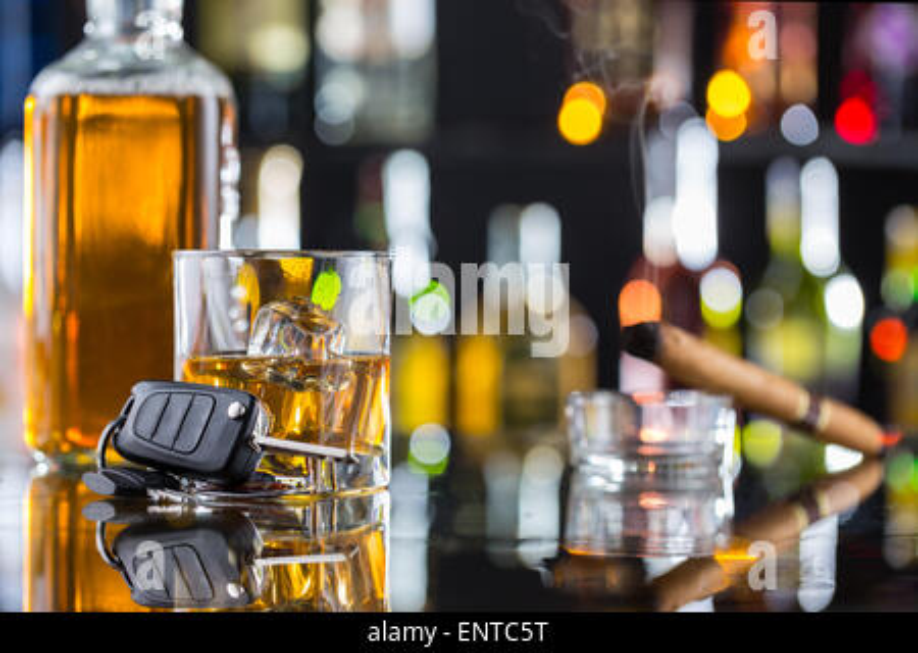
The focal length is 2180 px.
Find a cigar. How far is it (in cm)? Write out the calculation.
Position in the image: (753, 386)
Opposite edges: (625, 331), (884, 445)
Size in the image = sqrt((884 - 625)^2 + (445 - 331)^2) = 283 px
Actual size: about 13.0 cm
Distance from the camera = focal length * actual size / size in the image = 2180 * 13.0 / 283 = 100.1 cm
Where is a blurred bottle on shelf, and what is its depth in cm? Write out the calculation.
Position in the image: (804, 311)
Opposite edges: (796, 482), (812, 160)
Size in the image = sqrt((812 - 796)^2 + (482 - 160)^2) = 322 px
Actual size: about 32.7 cm
Distance from the camera = focal length * actual size / size in the image = 2180 * 32.7 / 322 = 221.4 cm
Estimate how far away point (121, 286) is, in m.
0.997
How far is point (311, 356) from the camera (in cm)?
88.1
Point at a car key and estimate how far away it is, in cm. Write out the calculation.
Position in the image: (194, 435)
Opposite edges: (103, 435), (347, 451)
Size in the image = sqrt((347 - 103)^2 + (451 - 435)^2) = 245 px
Actual size: about 9.4 cm
Distance from the camera = focal length * actual size / size in the image = 2180 * 9.4 / 245 = 83.6 cm
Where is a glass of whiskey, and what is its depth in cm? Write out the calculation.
Position in the image: (296, 354)
Opposite edges: (221, 252), (388, 482)
Size in the image = sqrt((388 - 221)^2 + (482 - 252)^2) = 284 px
Actual size: about 11.7 cm
Distance from the camera = focal length * actual size / size in the image = 2180 * 11.7 / 284 = 89.8 cm
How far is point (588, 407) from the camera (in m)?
0.992
